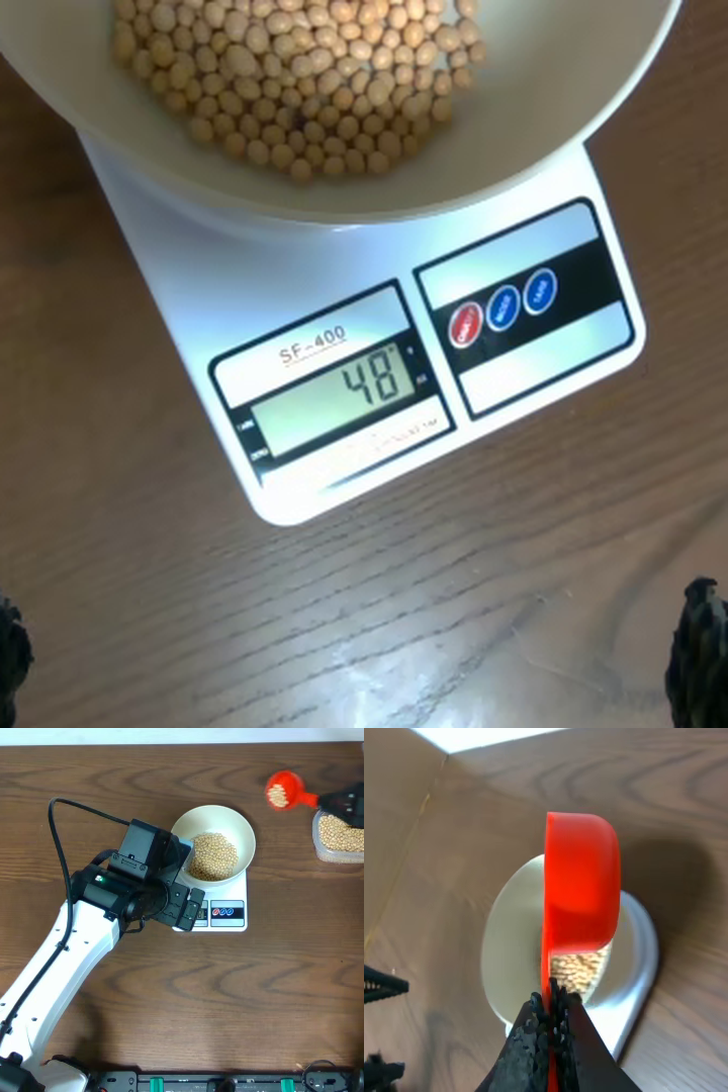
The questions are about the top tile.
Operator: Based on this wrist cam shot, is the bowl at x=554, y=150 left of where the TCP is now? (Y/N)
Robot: N
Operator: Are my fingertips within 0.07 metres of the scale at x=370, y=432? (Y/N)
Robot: N
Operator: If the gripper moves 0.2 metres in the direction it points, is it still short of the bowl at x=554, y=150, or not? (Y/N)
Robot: N
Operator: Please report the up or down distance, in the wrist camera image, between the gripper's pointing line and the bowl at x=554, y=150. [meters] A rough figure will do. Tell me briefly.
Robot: About 0.05 metres up.
